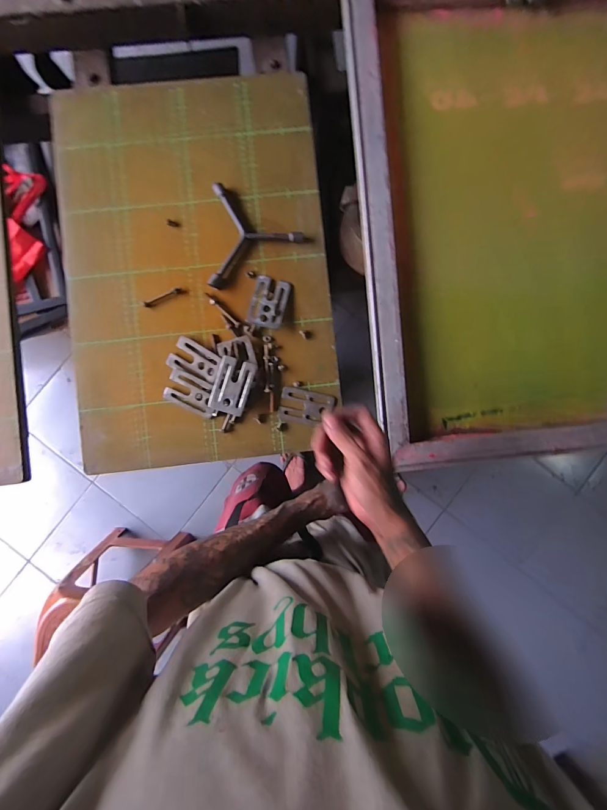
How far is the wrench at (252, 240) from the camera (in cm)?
55.1
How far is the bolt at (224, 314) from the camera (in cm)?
54.9
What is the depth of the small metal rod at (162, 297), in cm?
54.9
